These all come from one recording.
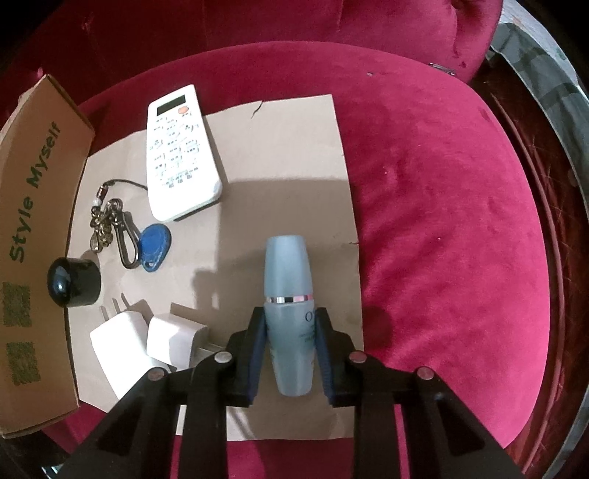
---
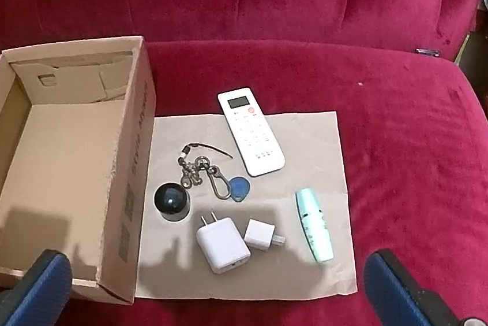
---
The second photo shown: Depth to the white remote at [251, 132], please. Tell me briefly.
Roughly 447 mm.

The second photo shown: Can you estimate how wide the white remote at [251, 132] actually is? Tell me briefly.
49 mm

